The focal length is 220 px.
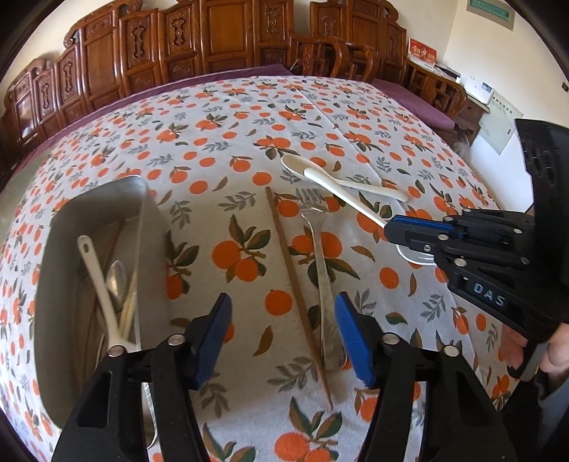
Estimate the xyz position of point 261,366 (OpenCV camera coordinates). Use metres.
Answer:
(-0.016, 0.088, 0.136)

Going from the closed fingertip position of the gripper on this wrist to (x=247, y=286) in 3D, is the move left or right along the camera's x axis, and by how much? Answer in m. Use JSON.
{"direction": "left", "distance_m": 0.029}

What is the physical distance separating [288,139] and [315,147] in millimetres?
38

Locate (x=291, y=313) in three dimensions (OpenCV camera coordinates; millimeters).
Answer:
(5, 54, 159)

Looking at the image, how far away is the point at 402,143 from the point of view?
321 millimetres

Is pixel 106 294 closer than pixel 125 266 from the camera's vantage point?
Yes

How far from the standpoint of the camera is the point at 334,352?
145 mm

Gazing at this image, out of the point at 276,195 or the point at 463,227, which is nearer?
the point at 463,227

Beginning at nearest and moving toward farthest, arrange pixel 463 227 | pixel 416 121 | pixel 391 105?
pixel 463 227
pixel 416 121
pixel 391 105

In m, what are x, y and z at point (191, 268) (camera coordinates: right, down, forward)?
(-0.078, 0.022, 0.172)

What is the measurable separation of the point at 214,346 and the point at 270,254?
0.108m

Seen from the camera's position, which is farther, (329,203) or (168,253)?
(329,203)

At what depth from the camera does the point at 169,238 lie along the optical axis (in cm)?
18.5

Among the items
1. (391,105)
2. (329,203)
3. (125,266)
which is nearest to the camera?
(125,266)

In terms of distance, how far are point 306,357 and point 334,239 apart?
0.352ft

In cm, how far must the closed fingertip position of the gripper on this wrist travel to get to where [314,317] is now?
4.4

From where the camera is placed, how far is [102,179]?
22.7 centimetres

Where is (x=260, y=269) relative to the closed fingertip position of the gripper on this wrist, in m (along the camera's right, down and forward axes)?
(-0.019, -0.012, 0.047)

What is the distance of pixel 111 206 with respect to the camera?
0.550 feet

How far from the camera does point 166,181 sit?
0.226 meters

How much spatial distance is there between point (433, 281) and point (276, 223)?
16.9cm

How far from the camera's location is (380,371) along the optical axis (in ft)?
0.202

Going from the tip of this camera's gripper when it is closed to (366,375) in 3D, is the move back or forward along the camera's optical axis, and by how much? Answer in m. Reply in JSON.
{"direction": "back", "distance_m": 0.065}

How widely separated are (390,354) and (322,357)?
0.295 ft

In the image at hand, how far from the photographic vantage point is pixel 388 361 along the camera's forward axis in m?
0.064

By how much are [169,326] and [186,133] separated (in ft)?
0.919

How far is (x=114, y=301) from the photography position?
14.1 centimetres
